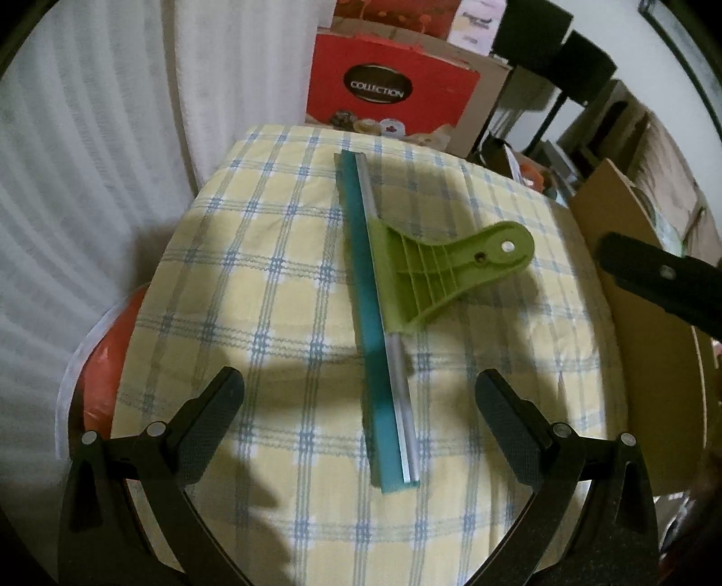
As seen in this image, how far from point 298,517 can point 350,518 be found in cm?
2.5

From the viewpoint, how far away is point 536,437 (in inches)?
2.38

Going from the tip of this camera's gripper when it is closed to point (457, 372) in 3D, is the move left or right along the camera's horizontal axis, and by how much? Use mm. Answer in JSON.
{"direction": "right", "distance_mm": 55}

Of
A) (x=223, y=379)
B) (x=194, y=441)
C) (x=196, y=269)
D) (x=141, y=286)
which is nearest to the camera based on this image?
(x=194, y=441)

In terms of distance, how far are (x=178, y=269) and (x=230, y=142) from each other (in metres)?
0.139

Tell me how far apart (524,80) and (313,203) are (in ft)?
3.234

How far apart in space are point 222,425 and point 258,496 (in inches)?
2.04

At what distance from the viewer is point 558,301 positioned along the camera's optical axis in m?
0.189

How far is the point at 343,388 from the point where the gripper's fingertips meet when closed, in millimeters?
15

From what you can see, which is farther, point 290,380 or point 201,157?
point 201,157

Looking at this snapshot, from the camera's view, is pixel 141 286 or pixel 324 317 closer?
pixel 324 317

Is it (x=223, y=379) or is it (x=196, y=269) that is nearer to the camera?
(x=223, y=379)

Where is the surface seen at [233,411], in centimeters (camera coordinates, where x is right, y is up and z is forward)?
(-4.7, -4.5, 9.0)

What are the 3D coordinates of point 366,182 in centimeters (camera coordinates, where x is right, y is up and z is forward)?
(0.6, 8.0, 19.5)

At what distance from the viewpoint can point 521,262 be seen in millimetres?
138

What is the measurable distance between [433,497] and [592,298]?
0.237 meters

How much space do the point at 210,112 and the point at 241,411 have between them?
21.3 centimetres

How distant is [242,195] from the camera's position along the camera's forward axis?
0.179 meters

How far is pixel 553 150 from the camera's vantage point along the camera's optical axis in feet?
2.370

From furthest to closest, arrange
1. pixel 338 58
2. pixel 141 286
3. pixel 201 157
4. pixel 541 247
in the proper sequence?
pixel 338 58 > pixel 141 286 > pixel 541 247 > pixel 201 157

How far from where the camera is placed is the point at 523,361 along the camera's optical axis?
6.13 inches

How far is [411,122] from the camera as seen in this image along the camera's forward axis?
1.446ft

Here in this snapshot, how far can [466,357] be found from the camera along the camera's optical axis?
14.9 centimetres

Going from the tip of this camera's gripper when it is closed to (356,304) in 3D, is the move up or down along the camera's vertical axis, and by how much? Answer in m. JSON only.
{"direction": "up", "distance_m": 0.027}

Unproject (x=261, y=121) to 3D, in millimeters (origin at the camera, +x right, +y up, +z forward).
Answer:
(-121, 211, 284)

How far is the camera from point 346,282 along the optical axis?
15.8 cm

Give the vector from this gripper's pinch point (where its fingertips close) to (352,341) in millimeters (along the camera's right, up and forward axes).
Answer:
(-3, 9, 12)
